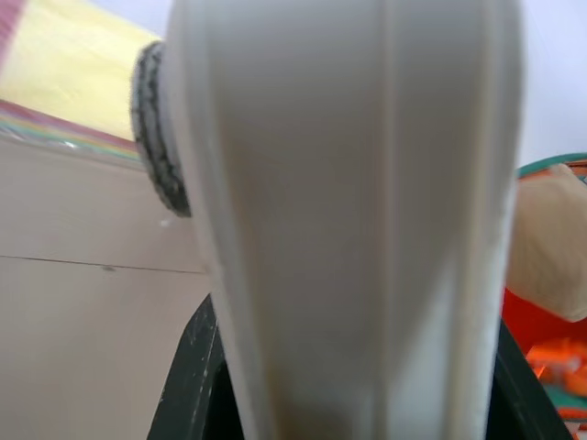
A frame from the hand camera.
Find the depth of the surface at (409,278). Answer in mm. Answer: It's roughly 65mm from the lens.
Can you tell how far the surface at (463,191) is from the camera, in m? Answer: Looks like 0.061m.
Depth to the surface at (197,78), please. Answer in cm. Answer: Close to 5.8cm.
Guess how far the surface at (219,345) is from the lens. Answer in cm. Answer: That's 6.5cm.
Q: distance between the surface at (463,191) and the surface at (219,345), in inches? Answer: I get 2.0in.
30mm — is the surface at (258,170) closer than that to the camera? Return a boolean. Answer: False
